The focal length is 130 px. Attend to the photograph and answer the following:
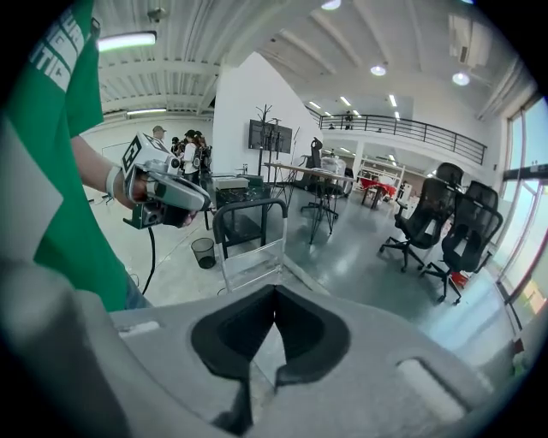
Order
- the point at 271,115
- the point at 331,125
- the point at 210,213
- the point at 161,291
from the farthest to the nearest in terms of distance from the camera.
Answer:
the point at 331,125
the point at 271,115
the point at 210,213
the point at 161,291

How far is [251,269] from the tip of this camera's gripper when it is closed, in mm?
1370

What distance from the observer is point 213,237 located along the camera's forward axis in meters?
1.782

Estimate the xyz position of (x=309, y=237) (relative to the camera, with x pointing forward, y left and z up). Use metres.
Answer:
(1.519, -0.426, -0.185)

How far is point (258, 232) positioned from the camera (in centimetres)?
140.8

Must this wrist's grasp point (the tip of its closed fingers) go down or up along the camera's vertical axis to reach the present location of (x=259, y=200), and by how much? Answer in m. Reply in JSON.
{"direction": "up", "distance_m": 0.186}

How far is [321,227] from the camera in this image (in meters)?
1.757

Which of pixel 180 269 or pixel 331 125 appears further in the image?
pixel 331 125

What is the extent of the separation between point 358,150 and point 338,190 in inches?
185.91

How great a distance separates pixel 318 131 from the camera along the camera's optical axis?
4.006 meters

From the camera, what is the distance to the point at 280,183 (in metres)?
3.923

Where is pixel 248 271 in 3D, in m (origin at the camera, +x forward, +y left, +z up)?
(1.336, 0.275, -0.537)

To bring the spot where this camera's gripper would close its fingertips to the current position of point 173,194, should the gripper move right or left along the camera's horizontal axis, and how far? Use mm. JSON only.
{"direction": "left", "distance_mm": 133}

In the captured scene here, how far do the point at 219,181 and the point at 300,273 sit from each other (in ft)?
3.296

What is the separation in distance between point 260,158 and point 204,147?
114.7 cm

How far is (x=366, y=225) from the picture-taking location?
2.018 meters

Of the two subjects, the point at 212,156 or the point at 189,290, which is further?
the point at 212,156

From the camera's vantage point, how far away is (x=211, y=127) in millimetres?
4243

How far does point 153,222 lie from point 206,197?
12.5 cm

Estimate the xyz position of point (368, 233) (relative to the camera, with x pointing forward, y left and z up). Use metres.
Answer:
(1.739, -1.459, -0.184)

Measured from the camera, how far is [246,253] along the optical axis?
2.648ft

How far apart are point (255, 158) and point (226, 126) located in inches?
41.22

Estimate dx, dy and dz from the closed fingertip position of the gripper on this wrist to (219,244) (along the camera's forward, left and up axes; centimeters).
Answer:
(56.4, 29.0, -6.8)

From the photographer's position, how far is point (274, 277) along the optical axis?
42.88 inches

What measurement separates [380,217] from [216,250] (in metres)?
3.343

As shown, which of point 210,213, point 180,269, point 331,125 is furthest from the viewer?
point 331,125

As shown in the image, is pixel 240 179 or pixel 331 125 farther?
pixel 331 125
